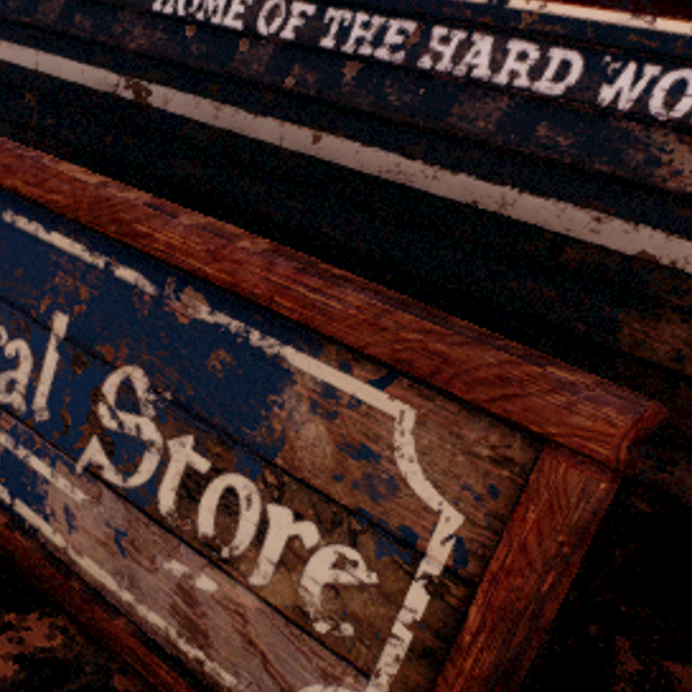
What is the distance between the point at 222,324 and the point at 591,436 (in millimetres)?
695

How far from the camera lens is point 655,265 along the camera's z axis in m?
3.06

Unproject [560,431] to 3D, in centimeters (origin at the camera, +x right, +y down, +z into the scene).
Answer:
(29, 12, 115)

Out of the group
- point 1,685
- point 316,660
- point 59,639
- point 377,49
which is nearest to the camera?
point 316,660

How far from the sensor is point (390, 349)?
1295mm

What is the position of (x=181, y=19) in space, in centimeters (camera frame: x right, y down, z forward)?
(-88, -167, 435)

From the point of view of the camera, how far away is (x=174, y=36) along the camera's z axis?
439 cm

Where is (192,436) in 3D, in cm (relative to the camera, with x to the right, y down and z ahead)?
(-30, 18, 153)

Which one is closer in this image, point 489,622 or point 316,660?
point 489,622

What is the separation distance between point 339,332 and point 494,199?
218 cm

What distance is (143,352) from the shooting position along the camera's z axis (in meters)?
1.61

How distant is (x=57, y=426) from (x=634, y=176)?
229 cm

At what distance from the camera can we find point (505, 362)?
1198 millimetres

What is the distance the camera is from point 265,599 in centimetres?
142

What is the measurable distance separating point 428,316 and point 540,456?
0.89 ft

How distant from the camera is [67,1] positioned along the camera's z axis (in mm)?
4875

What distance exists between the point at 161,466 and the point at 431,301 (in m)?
2.10

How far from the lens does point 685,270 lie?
2997 millimetres

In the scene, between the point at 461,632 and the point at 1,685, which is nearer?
the point at 461,632

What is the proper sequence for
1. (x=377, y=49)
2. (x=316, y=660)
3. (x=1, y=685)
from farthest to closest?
(x=377, y=49) > (x=1, y=685) > (x=316, y=660)

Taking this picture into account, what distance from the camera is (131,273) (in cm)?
164

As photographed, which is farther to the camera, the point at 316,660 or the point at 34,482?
the point at 34,482

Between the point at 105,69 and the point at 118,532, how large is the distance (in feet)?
12.1
